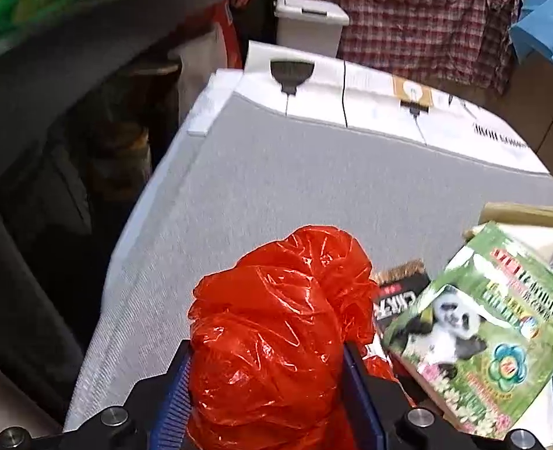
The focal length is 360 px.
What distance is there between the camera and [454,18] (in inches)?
36.26

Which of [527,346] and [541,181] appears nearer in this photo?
[527,346]

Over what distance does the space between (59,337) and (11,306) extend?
0.128ft

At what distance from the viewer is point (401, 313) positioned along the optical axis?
188mm

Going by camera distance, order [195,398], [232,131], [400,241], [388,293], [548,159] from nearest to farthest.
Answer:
[195,398] → [388,293] → [400,241] → [232,131] → [548,159]

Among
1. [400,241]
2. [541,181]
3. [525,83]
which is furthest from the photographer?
[525,83]

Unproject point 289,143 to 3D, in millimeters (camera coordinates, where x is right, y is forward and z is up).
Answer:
(13, 329, 76)

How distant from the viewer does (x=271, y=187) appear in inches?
10.78

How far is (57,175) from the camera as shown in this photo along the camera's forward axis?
330 mm

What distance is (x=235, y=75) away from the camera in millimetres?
432

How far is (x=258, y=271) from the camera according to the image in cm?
10.8

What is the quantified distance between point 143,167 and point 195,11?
20.0 cm

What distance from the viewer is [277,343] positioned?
0.318 feet

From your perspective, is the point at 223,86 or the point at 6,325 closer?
the point at 6,325

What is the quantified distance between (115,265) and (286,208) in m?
0.126

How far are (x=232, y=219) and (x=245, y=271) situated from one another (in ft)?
0.427

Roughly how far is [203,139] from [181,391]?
238 millimetres

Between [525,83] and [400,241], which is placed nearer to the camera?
[400,241]

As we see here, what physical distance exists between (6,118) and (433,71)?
1248mm

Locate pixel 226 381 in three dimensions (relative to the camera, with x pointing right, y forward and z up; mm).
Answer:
(-14, 92, -43)

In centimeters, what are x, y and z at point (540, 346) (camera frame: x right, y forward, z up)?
(14.9, 15.3, -6.4)

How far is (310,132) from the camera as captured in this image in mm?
353

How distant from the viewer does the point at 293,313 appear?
9.9 cm
